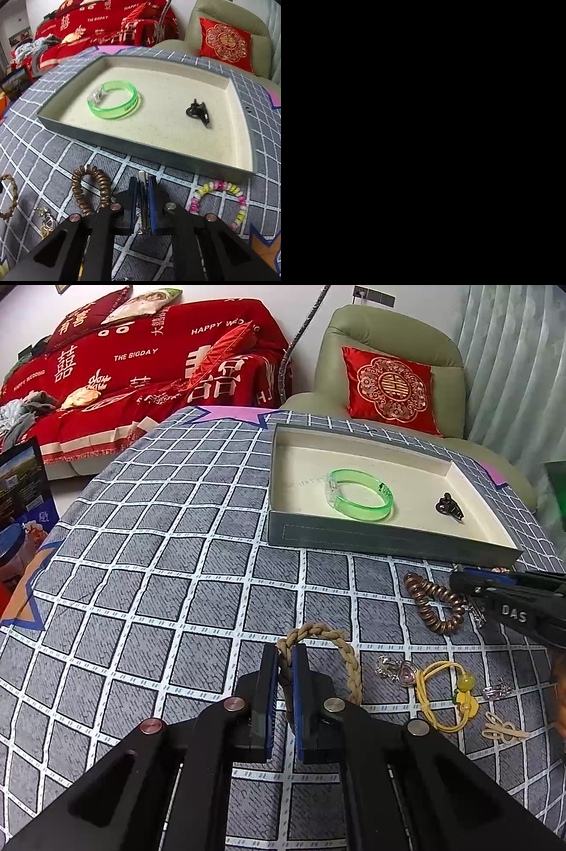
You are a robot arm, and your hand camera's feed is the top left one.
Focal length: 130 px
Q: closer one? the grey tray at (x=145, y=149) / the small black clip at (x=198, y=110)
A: The grey tray
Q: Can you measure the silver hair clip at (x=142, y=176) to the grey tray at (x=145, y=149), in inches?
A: Approx. 1.0 inches
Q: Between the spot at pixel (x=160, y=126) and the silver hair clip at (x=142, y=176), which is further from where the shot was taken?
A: The spot at pixel (x=160, y=126)
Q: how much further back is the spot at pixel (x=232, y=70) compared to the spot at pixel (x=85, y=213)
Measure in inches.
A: Approx. 7.9 inches
